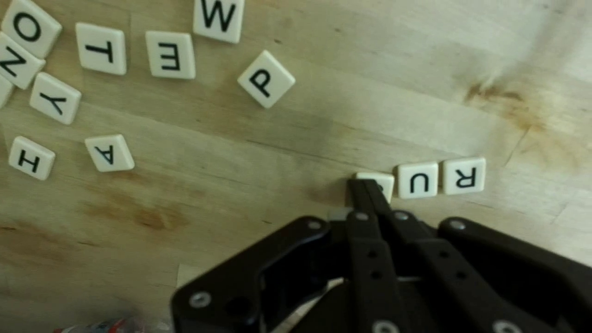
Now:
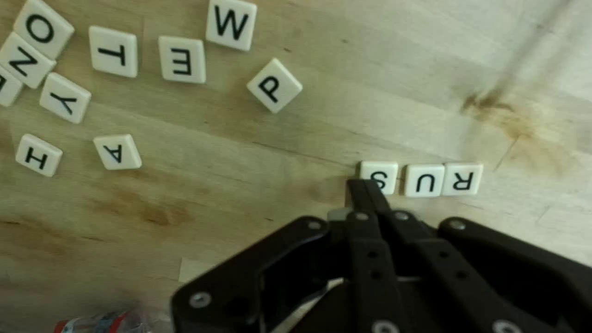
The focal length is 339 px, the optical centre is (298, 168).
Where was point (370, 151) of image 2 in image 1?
[369, 148]
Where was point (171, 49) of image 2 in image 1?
[158, 43]
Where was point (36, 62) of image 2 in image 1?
[25, 61]
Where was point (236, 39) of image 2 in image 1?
[224, 31]
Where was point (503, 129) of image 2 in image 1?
[511, 120]
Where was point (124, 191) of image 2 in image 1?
[118, 194]
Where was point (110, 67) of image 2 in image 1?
[98, 65]
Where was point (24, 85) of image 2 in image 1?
[14, 86]
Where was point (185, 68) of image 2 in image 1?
[173, 63]
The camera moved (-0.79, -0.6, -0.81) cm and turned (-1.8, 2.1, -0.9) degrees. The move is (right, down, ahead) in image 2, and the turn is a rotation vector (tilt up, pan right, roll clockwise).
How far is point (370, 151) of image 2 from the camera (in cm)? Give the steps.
Same point in image 1: (369, 148)
Lens distortion: small
Without the rotation = (369, 148) rotated by (1.8, -2.1, 0.9) degrees = (357, 138)
Parallax in x = 357 - 370 = -13 px
Pixels from centre = 357 - 298 = 59 px
Depth = (focal length · move right - pixels from centre · move ahead) / parallax = (339 · (-0.79) - 59 · (-0.81)) / (-13) = (-267.81 - (-47.79)) / (-13) = -220.02 / (-13) = 16.9 cm
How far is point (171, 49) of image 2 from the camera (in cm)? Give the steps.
Same point in image 1: (158, 43)
Lens distortion: small
Without the rotation = (158, 43) rotated by (1.8, -2.1, 0.9) degrees = (144, 26)
Parallax in x = 144 - 171 = -27 px
Pixels from centre = 144 - 298 = -154 px
Depth = (focal length · move right - pixels from centre · move ahead) / parallax = (339 · (-0.79) - (-154) · (-0.81)) / (-27) = (-267.81 - 124.74) / (-27) = -392.55 / (-27) = 14.5 cm
